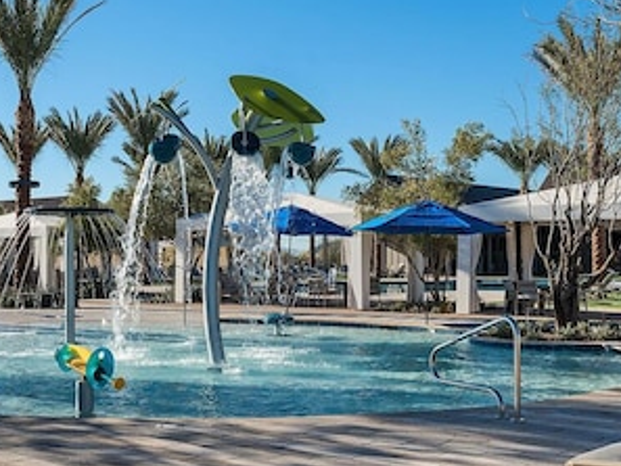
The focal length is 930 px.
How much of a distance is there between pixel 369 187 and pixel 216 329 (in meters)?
16.2

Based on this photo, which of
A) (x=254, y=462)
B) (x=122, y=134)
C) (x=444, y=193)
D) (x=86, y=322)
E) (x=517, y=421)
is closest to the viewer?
(x=254, y=462)

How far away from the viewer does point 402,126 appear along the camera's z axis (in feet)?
86.7

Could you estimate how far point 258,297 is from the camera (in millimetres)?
28495

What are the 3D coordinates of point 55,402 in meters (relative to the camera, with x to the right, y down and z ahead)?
(-2.79, 1.85, 10.02)

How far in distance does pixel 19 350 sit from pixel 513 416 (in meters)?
10.5

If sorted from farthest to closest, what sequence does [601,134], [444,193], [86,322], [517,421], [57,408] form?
1. [444,193]
2. [86,322]
3. [601,134]
4. [57,408]
5. [517,421]

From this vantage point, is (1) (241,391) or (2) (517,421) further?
(1) (241,391)

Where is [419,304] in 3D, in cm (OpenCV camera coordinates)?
(285, 187, 2444)

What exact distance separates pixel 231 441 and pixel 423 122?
66.7 ft

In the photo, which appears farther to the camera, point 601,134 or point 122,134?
point 122,134

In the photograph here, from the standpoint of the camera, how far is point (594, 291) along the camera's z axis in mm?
25771

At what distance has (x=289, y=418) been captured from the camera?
8.17 m

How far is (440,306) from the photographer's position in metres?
23.9

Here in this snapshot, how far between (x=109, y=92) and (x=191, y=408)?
3108cm

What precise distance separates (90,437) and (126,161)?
108 ft

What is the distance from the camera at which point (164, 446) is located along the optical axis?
690cm

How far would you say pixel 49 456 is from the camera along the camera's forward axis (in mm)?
6501

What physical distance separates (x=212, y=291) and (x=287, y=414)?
367 cm

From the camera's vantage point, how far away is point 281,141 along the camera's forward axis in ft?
42.1

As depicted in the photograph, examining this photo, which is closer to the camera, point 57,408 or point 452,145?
point 57,408

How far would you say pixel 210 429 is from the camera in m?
7.64

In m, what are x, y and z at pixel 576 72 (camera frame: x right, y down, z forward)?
(5.01, -3.03, 17.94)
